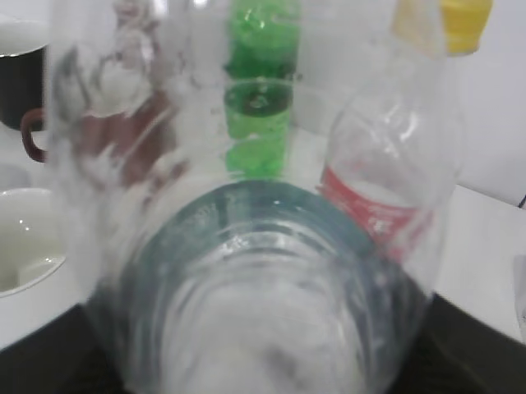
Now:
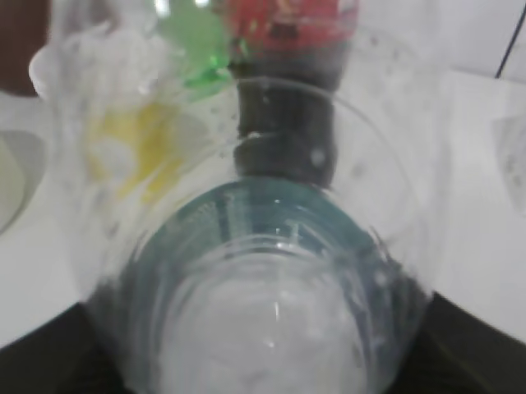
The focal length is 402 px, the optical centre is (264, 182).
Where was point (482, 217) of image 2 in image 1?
hidden
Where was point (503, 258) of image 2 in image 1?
out of view
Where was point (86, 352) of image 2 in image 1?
on the gripper
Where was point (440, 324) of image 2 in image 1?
on the gripper
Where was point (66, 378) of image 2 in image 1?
on the gripper
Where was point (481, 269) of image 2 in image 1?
out of view
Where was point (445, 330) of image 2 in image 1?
on the gripper
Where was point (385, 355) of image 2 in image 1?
on the gripper
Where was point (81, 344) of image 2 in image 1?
on the gripper
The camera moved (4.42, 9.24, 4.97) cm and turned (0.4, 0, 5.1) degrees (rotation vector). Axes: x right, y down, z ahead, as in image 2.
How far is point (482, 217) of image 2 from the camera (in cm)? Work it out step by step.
Same point in image 1: hidden, so can't triangulate
Depth by eye ≈ 21.1 cm
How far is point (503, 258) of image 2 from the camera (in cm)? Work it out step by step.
Same point in image 1: out of view, so can't triangulate
Depth by eye ≈ 19.1 cm
